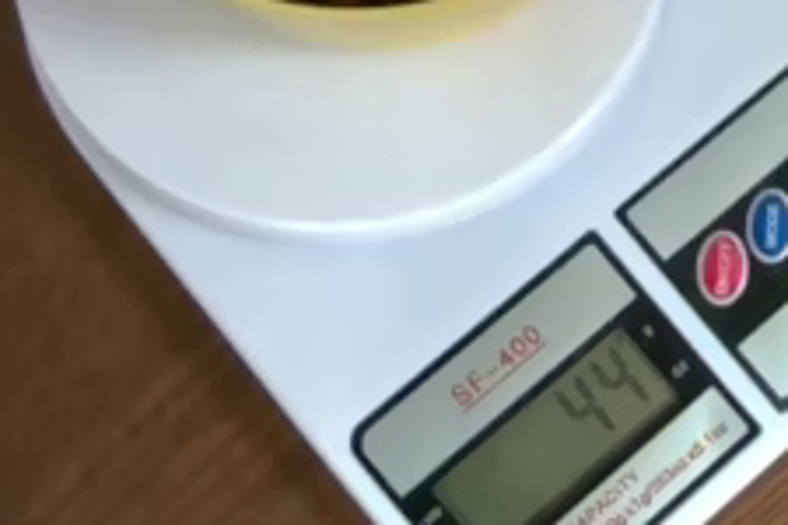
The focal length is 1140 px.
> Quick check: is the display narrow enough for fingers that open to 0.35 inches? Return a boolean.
false
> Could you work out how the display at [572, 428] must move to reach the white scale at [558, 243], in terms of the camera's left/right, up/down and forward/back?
0.1 inches to the left; 1.5 inches up; 0.2 inches forward
